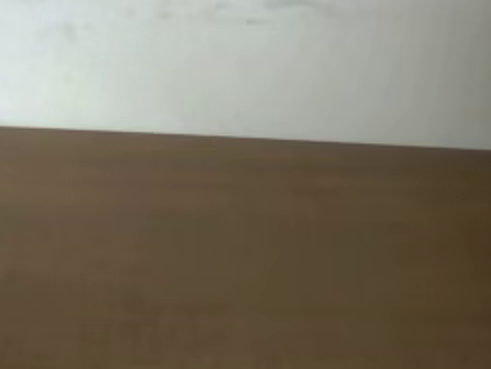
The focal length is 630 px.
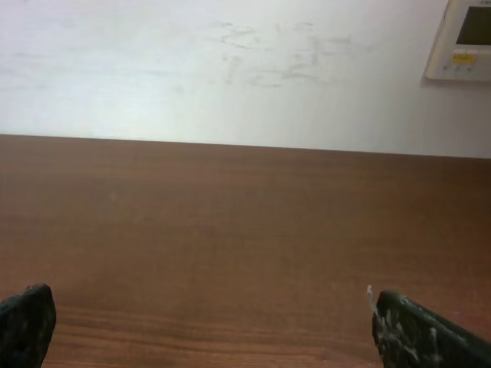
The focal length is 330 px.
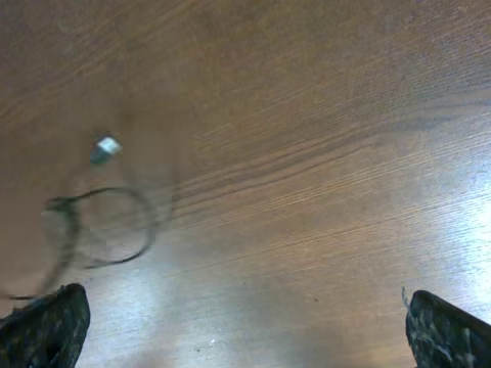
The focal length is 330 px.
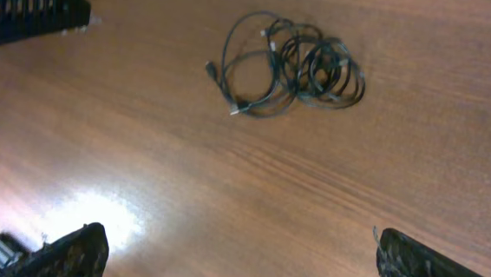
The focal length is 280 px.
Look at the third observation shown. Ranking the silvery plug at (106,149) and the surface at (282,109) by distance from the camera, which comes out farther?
The silvery plug at (106,149)

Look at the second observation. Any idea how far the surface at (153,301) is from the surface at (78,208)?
Roughly 18.9 cm

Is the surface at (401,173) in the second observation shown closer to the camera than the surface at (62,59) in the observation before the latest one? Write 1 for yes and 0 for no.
0

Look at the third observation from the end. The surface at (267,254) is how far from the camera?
Roughly 36.9 cm

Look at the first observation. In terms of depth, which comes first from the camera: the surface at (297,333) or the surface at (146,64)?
The surface at (297,333)

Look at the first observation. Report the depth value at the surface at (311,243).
Roughly 47.4 cm

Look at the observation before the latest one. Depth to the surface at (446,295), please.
Roughly 32.7 cm

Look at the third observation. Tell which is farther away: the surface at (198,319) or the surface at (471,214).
The surface at (198,319)

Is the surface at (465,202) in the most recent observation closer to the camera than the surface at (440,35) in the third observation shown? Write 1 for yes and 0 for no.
0

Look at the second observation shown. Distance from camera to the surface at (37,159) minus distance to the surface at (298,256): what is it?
Roughly 14.8 cm

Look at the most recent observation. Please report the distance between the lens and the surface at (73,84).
Roughly 57.7 cm

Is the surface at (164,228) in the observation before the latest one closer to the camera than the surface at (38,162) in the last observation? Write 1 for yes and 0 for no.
1

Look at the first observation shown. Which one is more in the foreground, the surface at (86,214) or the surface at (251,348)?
The surface at (251,348)

